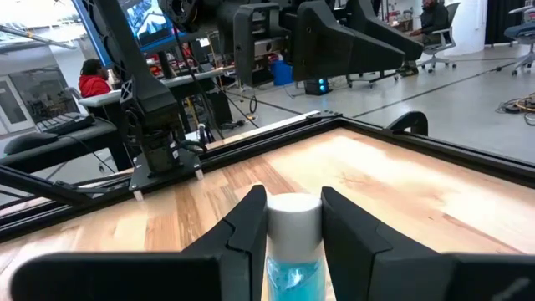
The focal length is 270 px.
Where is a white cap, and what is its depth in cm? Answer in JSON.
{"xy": [294, 208], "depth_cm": 9.7}
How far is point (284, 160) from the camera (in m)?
0.486
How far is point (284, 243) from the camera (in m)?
0.096
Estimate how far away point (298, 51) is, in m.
0.209
